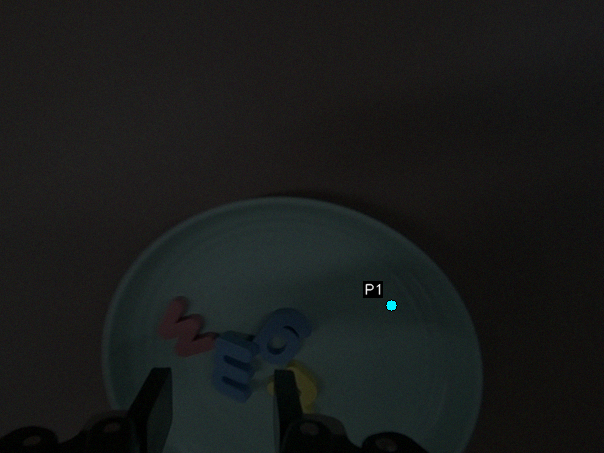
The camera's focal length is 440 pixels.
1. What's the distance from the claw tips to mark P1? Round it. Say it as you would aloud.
eleven centimetres
